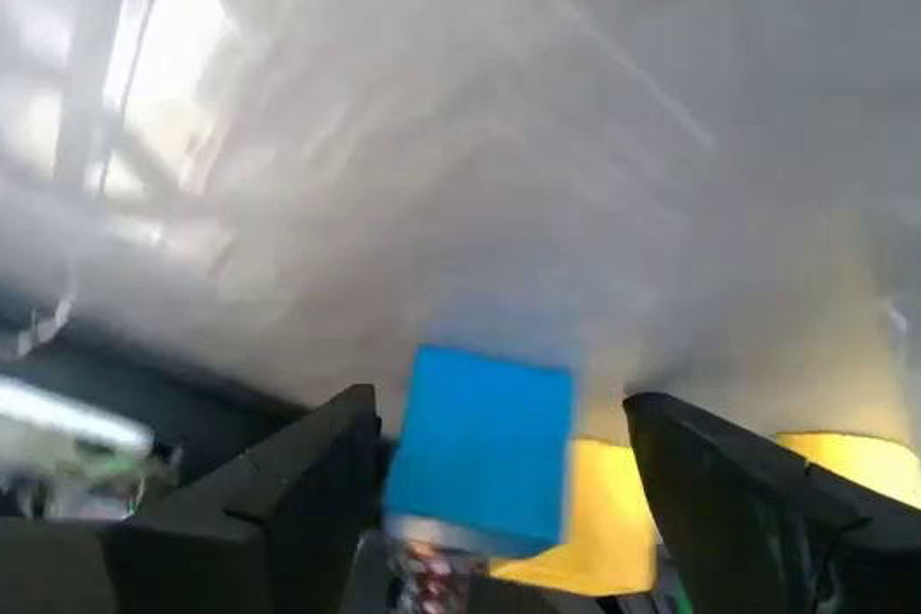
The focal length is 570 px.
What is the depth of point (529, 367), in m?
0.103
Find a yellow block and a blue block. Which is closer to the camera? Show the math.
Yellow block: at (602, 564), depth ≈ 10.9 cm
Blue block: at (473, 494), depth ≈ 8.9 cm
Depths: 8.9 < 10.9
Closer to the camera: blue block
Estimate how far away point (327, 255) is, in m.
0.084
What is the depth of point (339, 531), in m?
0.074
